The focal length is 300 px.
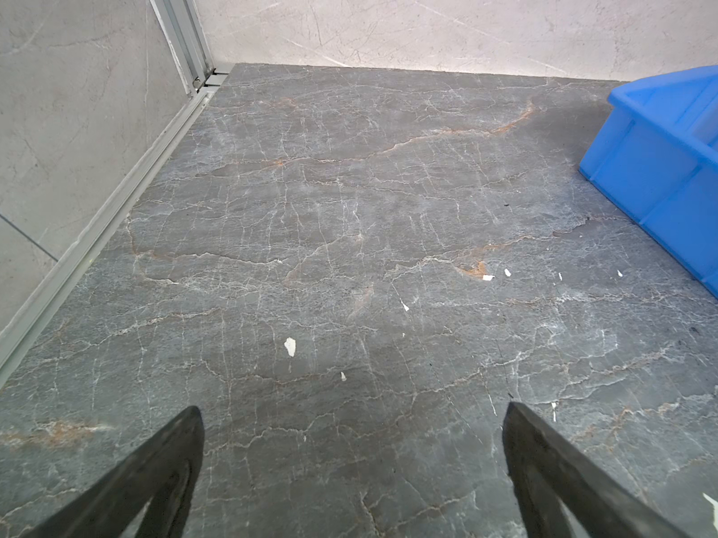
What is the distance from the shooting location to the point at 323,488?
138 mm

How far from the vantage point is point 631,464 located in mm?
145

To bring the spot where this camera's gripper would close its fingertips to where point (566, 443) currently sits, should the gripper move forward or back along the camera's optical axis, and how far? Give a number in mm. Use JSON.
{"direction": "back", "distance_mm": 18}

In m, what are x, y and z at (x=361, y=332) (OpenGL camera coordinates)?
(0.001, -0.035, -0.179)

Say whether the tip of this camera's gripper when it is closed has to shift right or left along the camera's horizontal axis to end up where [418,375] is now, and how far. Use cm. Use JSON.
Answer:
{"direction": "right", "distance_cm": 3.5}

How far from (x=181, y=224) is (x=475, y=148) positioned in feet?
0.86

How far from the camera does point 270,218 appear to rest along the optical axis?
230 millimetres

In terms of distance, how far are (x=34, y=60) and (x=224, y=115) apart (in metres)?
0.14

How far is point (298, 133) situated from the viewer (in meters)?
0.30

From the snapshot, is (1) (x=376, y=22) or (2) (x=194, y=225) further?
(1) (x=376, y=22)

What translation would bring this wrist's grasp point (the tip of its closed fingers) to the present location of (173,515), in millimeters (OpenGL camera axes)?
(-47, -14, 13)

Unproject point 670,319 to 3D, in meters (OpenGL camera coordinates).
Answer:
(0.188, -0.028, -0.186)

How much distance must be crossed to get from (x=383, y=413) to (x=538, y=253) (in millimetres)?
150

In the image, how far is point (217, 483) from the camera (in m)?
0.14

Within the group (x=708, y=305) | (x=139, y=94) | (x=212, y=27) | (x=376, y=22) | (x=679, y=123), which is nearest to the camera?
(x=708, y=305)

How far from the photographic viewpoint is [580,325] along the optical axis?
0.600ft

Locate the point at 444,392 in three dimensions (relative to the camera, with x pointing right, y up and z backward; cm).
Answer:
(4.5, -6.1, -16.1)

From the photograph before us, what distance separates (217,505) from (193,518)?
1.0 cm

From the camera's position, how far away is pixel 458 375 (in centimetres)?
16.6

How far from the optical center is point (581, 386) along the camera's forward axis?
0.16 meters

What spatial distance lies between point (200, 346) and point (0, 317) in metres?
0.15

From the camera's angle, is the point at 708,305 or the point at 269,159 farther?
the point at 269,159

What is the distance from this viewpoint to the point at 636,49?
13.42 inches

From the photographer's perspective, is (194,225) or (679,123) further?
(679,123)

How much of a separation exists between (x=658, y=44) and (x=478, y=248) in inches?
14.04

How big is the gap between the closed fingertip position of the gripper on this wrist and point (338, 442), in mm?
61

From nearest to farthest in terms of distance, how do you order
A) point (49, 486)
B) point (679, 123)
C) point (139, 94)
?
point (49, 486), point (679, 123), point (139, 94)
